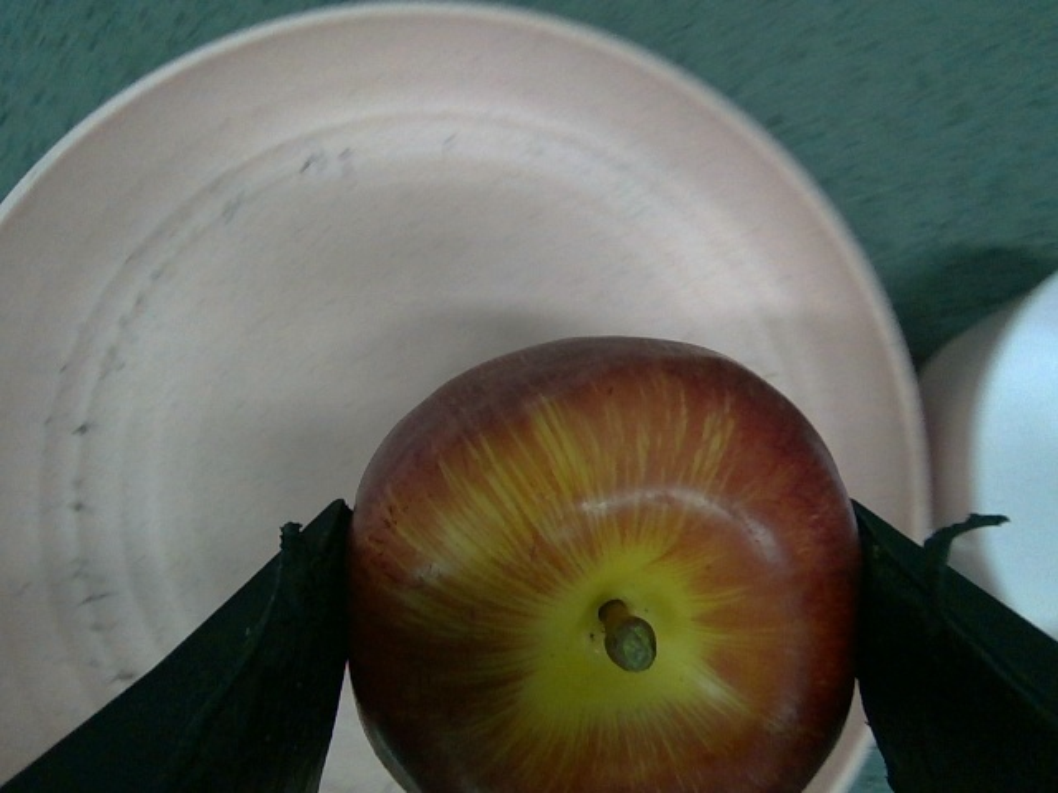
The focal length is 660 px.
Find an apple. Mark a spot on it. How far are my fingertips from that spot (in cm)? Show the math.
Where the fingertips would meet: pixel (594, 525), depth: about 10.2 cm
Apple: pixel (604, 560), depth: about 7.9 cm
Forward = object depth - fingertip depth = 7.9 - 10.2 = -2.3 cm
Right of the fingertips: about -0.1 cm
Down from the fingertips: about 0.0 cm
Distance = sqrt(forward^2 + right^2 + down^2) = sqrt((-2.3)^2 + (-0.1)^2 + 0.0^2) = 2.3 cm
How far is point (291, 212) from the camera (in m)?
0.165
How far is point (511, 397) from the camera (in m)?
0.084
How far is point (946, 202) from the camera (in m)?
0.210
